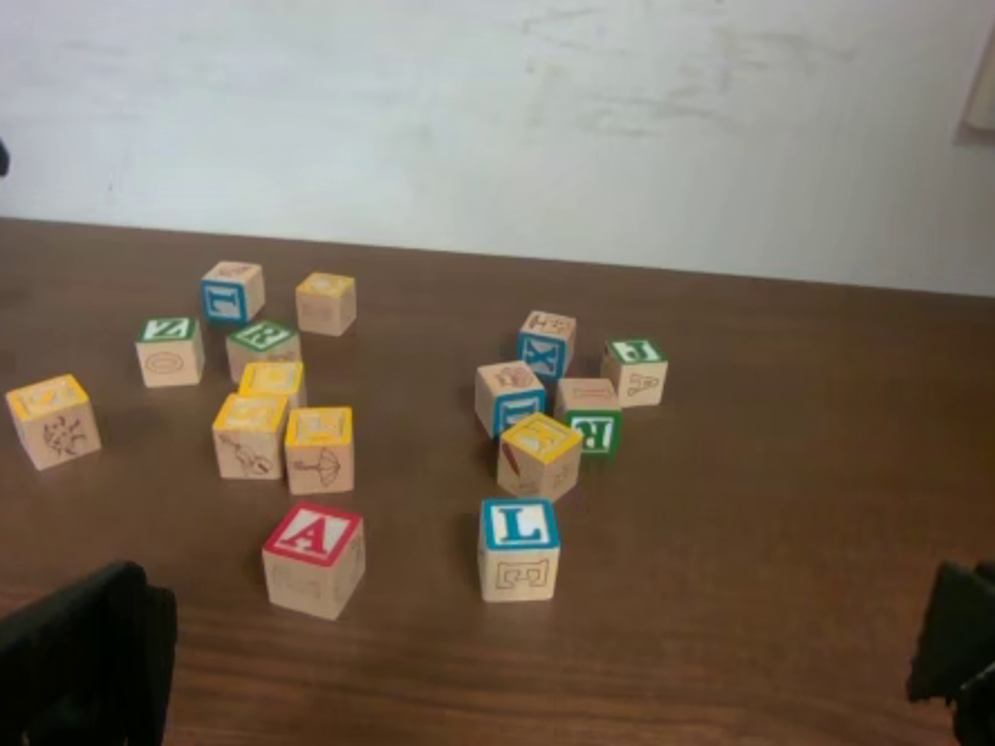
Q1. Looking at the image, how far left or right of the fingertips is the wooden cube located at 317,543?
A1. 77mm left.

Q2. Along the gripper's pointing direction, would the wooden cube located at 317,543 lie beyond a 200mm advance? Answer yes or no.
A2. No.

